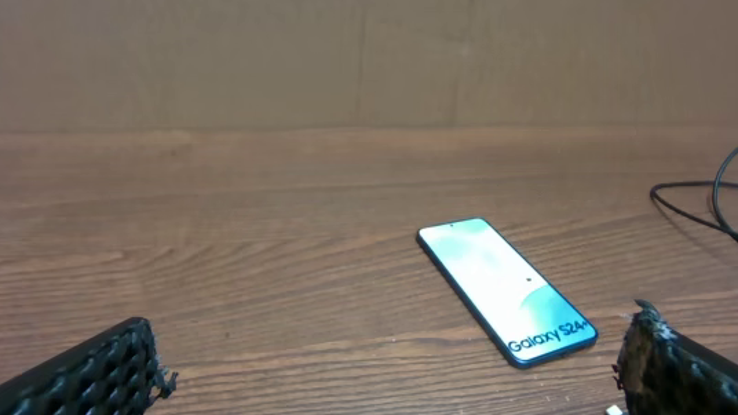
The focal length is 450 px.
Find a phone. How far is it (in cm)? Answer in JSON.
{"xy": [537, 328], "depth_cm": 32.2}
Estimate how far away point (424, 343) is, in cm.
31.2
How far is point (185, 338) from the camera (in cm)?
29.8
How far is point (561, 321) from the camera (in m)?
0.33
